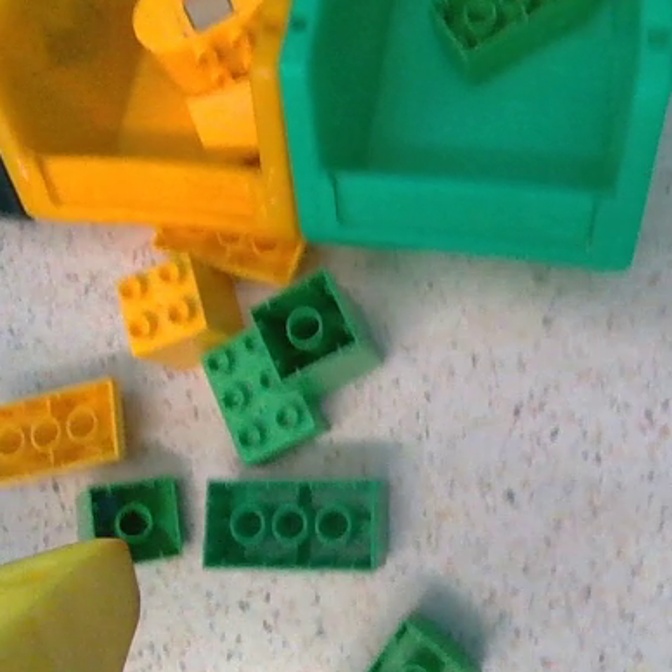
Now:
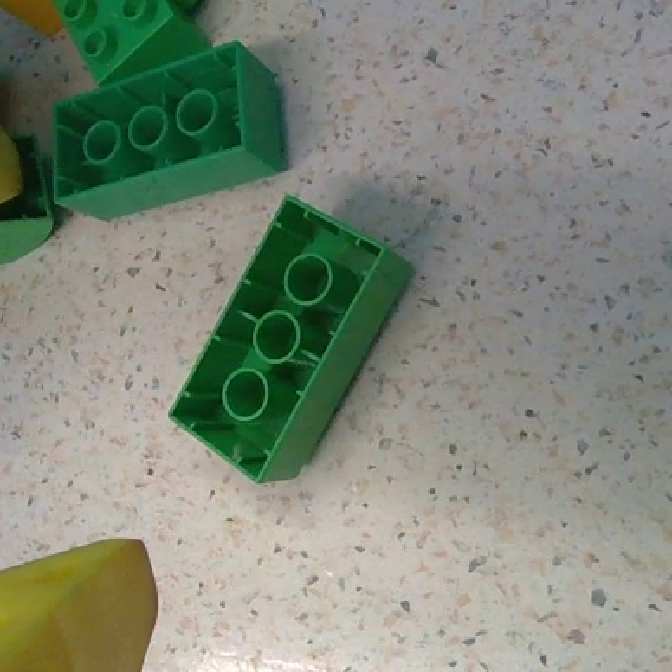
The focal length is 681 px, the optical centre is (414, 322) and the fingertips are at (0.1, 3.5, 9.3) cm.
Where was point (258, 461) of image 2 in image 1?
out of view
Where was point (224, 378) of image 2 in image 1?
out of view
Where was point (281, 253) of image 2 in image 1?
[394, 659]
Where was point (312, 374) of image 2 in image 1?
out of view
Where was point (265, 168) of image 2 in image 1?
[377, 569]
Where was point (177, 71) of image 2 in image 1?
[320, 487]
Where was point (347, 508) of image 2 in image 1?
out of view
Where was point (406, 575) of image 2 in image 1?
out of view
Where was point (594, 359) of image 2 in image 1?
out of view
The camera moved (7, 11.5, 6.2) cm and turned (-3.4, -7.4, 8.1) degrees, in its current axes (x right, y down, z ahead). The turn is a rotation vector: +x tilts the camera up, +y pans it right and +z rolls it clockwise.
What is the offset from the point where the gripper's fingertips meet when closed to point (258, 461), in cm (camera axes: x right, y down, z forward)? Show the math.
Match in image 1: out of view, so can't triangulate
Estimated depth ≈ 16.7 cm
Right of the camera = (x - centre x) × depth / focal length = (258 - 414) × 16.7 / 681 = -3.8 cm
Down from the camera = (y - centre y) × depth / focal length = (461 - 322) × 16.7 / 681 = 3.4 cm
From the fingertips = (right, down, depth) - fingertips = (-3.8, 3.4, 16.7) - (0.1, 3.5, 9.3) = (-3.9, -0.1, 7.4) cm
Between the fingers? no
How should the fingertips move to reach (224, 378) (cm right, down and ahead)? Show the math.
Match in image 1: out of view, so can't triangulate
Estimated depth ≈ 17.5 cm
Right of the camera = (x - centre x) × depth / focal length = (224 - 414) × 17.5 / 681 = -4.9 cm
Down from the camera = (y - centre y) × depth / focal length = (378 - 322) × 17.5 / 681 = 1.4 cm
From the fingertips = (right, down, depth) - fingertips = (-4.9, 1.4, 17.5) - (0.1, 3.5, 9.3) = (-5.0, -2.1, 8.2) cm
Between the fingers? no
